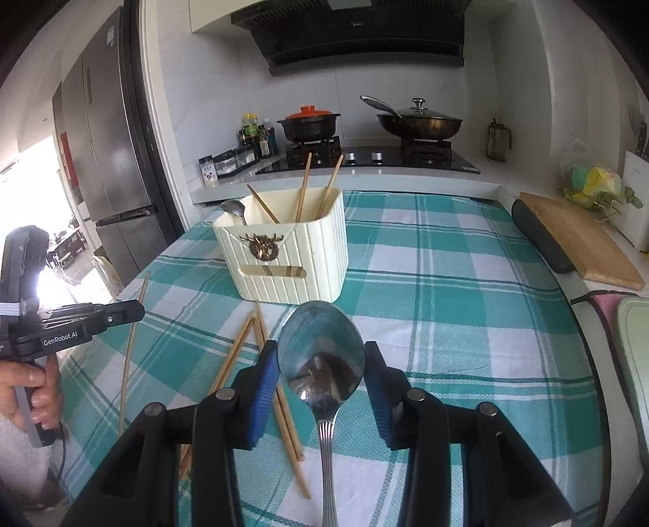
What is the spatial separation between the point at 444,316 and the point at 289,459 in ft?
0.807

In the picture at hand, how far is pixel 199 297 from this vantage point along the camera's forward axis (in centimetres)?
39.2

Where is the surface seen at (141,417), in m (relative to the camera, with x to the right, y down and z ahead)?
(-0.059, 0.046, 0.057)

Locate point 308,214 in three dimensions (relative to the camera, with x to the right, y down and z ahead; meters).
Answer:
(-0.016, -0.101, 0.375)

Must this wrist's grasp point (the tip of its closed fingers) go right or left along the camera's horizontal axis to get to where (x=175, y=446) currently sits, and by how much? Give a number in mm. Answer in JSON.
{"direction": "left", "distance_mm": 50}

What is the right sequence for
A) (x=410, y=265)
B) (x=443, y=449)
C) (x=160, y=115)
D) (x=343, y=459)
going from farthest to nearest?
(x=160, y=115), (x=410, y=265), (x=343, y=459), (x=443, y=449)

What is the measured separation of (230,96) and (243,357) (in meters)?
1.211

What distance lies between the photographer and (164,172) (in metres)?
0.705

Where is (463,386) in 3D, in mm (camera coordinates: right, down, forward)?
(149, 110, 211)

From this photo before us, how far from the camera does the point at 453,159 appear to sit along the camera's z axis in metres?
0.735

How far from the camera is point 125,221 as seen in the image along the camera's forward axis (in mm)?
949

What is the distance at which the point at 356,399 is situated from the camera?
22.7 centimetres

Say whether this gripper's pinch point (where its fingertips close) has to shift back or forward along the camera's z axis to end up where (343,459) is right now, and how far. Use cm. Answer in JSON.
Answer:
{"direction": "forward", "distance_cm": 4.9}

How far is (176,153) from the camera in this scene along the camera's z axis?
70.5cm

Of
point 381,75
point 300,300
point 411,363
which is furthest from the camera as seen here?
point 381,75

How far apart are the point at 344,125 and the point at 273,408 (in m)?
1.216

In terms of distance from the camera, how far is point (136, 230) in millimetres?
959

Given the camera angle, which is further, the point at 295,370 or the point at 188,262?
the point at 188,262

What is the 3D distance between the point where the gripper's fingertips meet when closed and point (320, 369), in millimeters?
25

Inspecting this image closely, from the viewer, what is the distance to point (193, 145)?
2.561ft

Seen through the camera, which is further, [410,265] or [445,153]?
[445,153]

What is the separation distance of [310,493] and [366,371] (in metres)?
0.153

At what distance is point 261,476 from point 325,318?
17.9cm

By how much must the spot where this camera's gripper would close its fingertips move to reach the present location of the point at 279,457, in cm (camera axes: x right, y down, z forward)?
(-3.8, 12.7, 5.7)

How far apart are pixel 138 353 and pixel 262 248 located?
10.37 inches

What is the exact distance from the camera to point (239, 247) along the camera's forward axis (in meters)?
0.305
